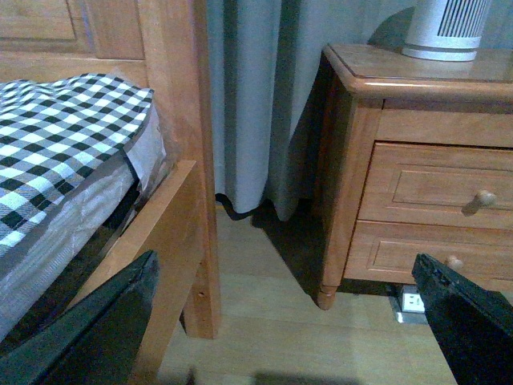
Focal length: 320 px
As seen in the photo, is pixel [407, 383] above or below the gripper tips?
Below.
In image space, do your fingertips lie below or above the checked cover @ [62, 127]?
Below.
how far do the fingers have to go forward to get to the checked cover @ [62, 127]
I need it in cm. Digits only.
18.3
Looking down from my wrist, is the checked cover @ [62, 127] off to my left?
Yes.
